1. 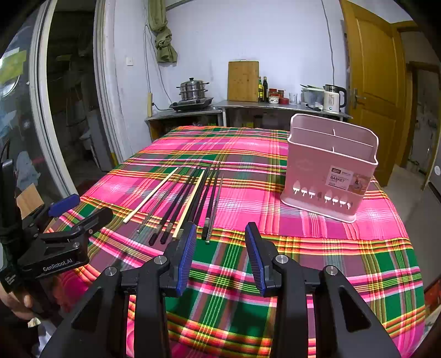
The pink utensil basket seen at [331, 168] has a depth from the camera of 20.1 cm.
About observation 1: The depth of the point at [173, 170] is 39.7 cm.
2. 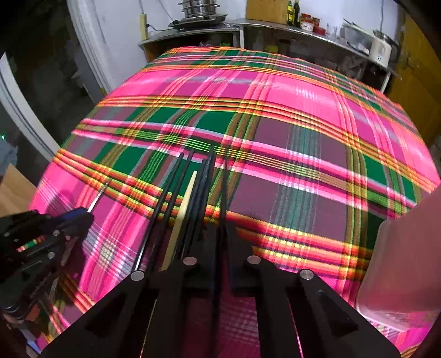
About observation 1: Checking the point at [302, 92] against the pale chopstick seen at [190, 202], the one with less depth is the pale chopstick seen at [190, 202].
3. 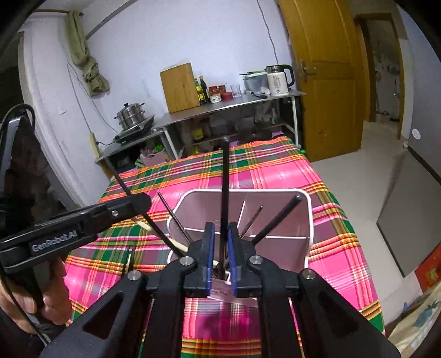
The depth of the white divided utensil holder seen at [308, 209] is 14.3 cm.
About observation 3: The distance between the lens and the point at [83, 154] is 108.4 cm.
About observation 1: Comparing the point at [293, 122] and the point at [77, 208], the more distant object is the point at [77, 208].
